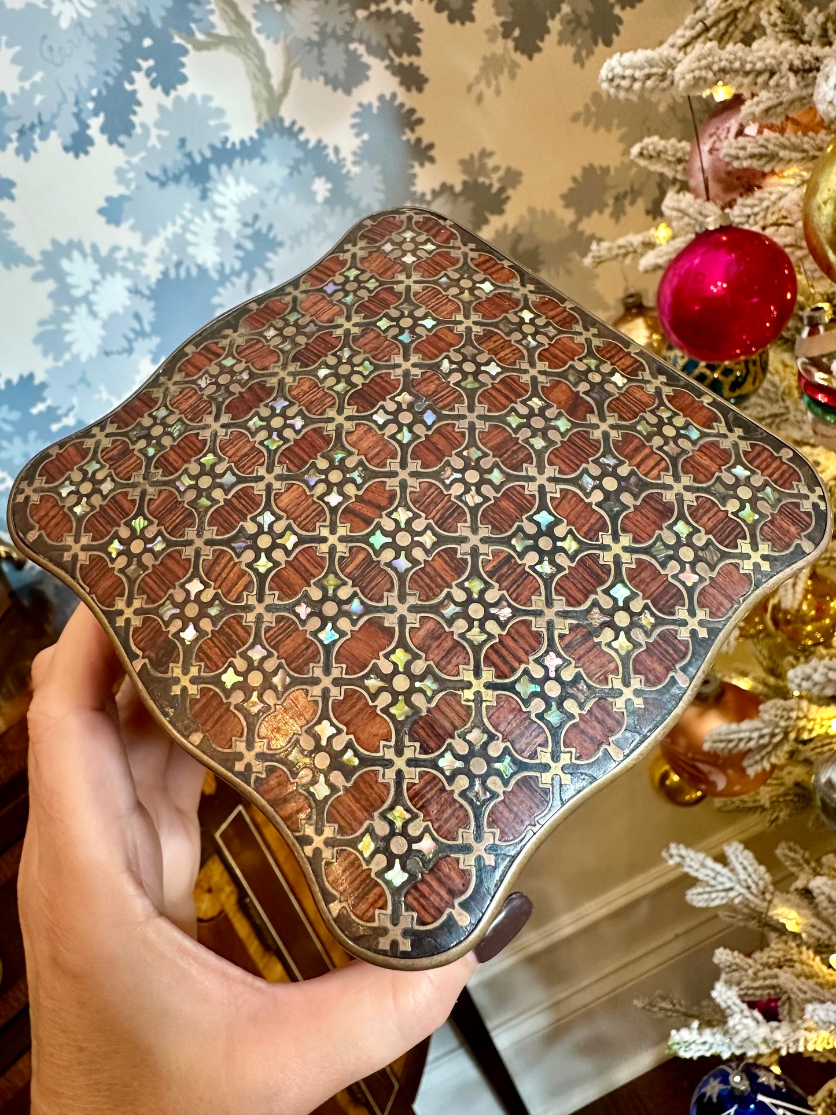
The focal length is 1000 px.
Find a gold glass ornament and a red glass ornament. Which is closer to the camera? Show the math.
Gold glass ornament: pixel (695, 742), depth ≈ 55.7 cm
Red glass ornament: pixel (727, 294), depth ≈ 43.5 cm
Depths: 43.5 < 55.7
Closer: red glass ornament
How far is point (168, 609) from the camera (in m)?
0.401
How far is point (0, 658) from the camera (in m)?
0.588
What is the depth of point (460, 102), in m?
0.601
